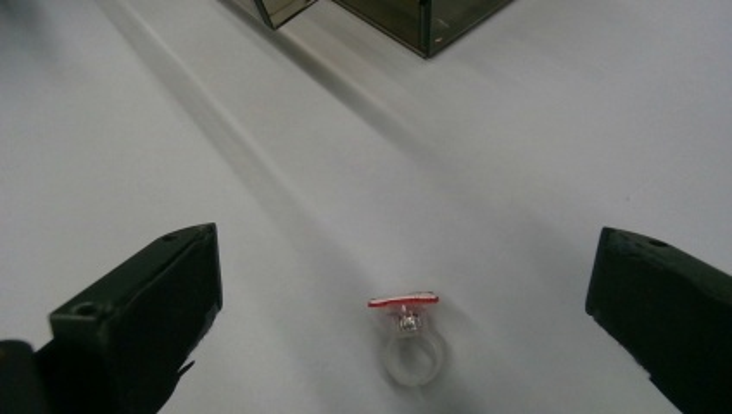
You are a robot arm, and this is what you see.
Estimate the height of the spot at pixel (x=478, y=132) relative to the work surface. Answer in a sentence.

The spot at pixel (x=478, y=132) is 0.000 m above the work surface.

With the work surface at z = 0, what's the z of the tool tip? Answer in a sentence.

The tool tip's height over the work surface is 0.046 m.

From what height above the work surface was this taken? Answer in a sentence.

The camera is 0.148 m above the work surface.

